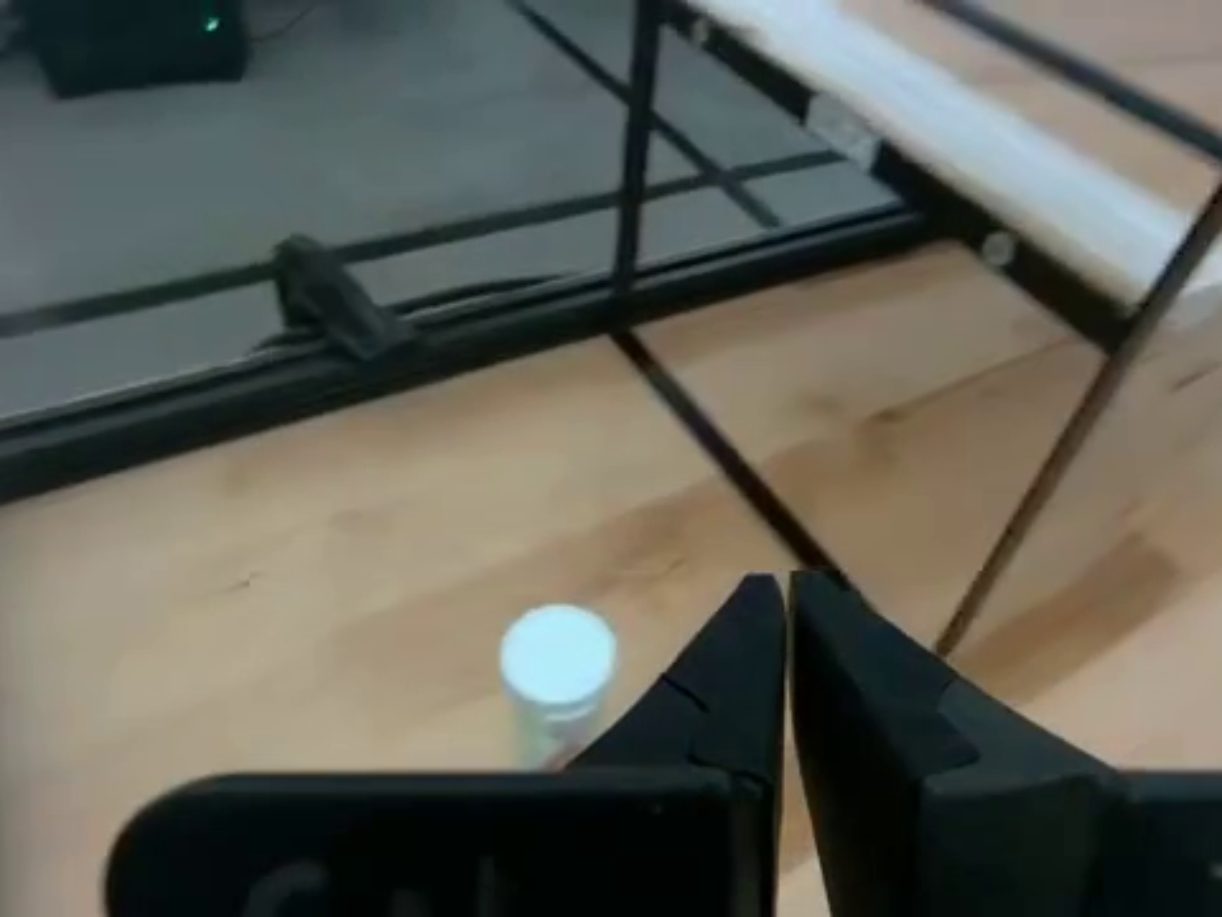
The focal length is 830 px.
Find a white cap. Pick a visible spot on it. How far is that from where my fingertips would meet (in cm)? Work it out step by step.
Where the fingertips would meet: at (782, 610), depth ≈ 11.0 cm
White cap: at (558, 648), depth ≈ 18.8 cm
Forward = object depth − fingertip depth = 18.8 − 11.0 = 7.8 cm
Right of the fingertips ≈ -4.4 cm
Down from the fingertips ≈ 2.2 cm
Total distance = √(forward² + right² + down²) = √(7.8² + (-4.4)² + 2.2²) = 9.2 cm
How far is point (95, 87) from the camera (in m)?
2.017
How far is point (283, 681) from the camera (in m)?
0.239
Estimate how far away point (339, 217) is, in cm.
178.7
